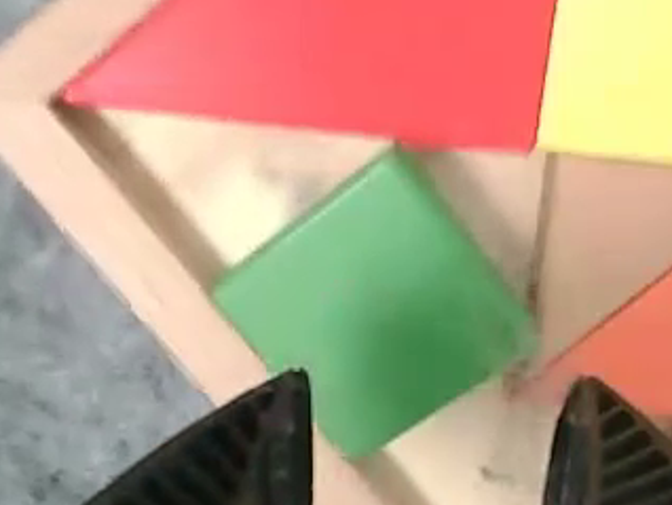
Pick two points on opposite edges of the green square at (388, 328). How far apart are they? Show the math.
Physical size ≈ 3.6 cm
Endpoints: (304, 218), (445, 403)
Size in pixels = √((445 - 304)² + (403 - 218)²) = 233 px
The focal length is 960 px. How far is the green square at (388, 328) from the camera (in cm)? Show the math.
Depth = focal length × physical size / size in pixels = 960 × 3.6 / 233 = 14.8 cm
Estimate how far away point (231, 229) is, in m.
0.150
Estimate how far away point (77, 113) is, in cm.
14.4
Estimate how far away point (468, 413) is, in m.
0.155
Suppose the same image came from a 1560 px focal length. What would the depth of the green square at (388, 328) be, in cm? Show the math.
Depth = focal length × physical size / size in pixels = 1560 × 3.6 / 233 = 24.1 cm
